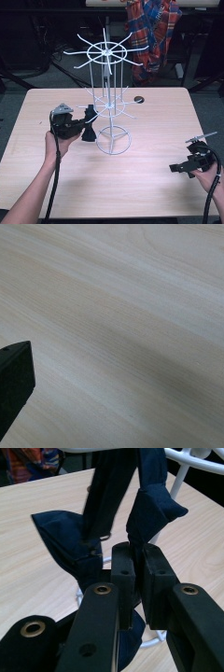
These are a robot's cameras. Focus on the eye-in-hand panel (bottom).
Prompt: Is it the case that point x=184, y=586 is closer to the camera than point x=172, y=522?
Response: Yes

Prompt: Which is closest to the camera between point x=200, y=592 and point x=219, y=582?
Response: Point x=200, y=592

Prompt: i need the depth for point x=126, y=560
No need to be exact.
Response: ~10cm

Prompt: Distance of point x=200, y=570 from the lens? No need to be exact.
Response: ~33cm

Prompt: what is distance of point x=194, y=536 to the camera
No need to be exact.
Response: ~39cm

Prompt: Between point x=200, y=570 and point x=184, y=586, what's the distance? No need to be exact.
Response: ~28cm

